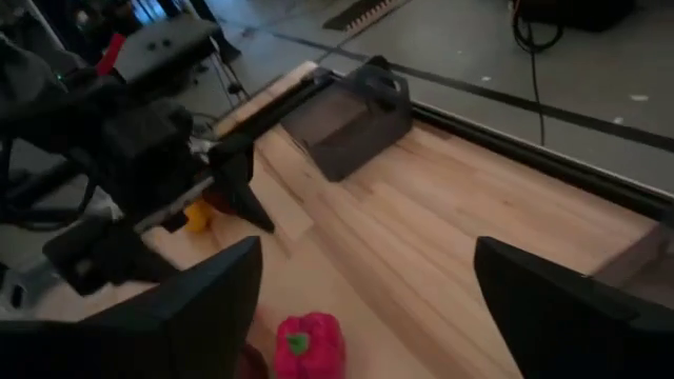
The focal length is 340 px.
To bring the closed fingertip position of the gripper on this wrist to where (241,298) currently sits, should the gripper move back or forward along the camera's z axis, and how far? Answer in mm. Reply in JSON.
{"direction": "back", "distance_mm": 21}

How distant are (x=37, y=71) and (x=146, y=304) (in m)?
0.28

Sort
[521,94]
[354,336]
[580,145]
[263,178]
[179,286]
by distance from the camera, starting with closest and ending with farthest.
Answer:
1. [179,286]
2. [354,336]
3. [263,178]
4. [580,145]
5. [521,94]

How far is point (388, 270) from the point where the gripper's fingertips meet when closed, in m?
0.32

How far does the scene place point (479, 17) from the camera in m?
2.48

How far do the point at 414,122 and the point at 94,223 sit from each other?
18.90 inches

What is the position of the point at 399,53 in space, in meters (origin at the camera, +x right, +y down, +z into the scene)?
(0.447, -1.036, 2.544)

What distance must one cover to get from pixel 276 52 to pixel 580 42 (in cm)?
261.7

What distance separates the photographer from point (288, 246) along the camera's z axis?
0.50 meters

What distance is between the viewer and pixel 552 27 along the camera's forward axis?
203.0 centimetres

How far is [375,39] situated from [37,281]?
109.53 inches

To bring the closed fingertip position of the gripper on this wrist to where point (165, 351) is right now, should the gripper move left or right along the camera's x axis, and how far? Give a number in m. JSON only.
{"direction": "left", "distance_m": 0.040}

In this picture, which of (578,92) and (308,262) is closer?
(308,262)

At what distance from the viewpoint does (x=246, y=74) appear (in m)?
3.36

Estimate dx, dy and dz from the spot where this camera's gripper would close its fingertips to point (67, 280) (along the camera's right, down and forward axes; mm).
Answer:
(-200, 43, 127)

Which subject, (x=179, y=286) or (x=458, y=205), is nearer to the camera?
(x=179, y=286)

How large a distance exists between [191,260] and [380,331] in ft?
1.11

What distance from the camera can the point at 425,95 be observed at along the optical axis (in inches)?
81.57

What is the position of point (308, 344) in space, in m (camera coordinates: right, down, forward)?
(-0.029, 0.142, 0.318)

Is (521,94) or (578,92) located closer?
(578,92)

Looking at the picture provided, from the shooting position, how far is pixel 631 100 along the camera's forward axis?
1496 millimetres

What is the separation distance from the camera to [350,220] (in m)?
0.49

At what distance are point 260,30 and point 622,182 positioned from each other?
14.610 ft

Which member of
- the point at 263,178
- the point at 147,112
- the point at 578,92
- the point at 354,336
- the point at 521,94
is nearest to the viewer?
the point at 147,112

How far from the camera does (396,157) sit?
0.55 m

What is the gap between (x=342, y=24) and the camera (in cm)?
328.3

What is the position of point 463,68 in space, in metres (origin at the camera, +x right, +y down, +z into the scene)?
(0.769, -0.763, 2.110)
